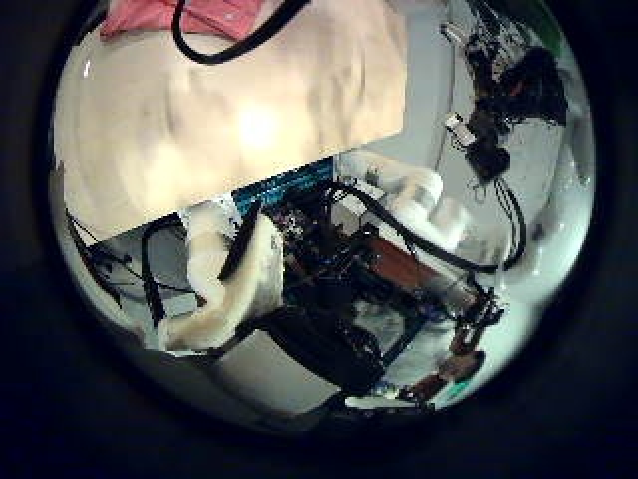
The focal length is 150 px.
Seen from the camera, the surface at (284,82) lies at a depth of 27.6 cm.
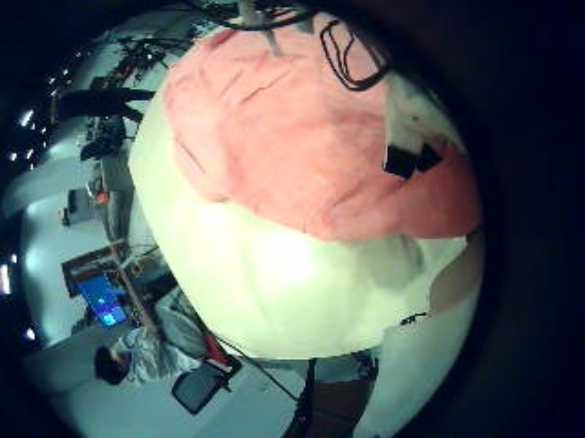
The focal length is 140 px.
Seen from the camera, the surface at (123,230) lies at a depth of 299.9 cm.
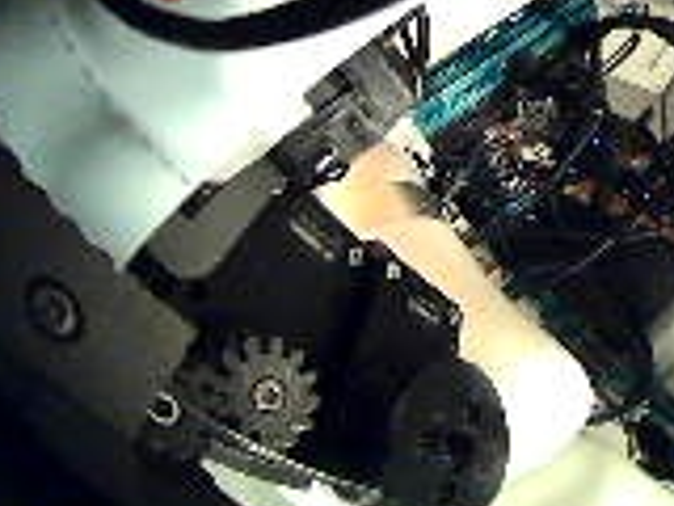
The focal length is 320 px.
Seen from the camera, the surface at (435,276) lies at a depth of 20.3 cm.
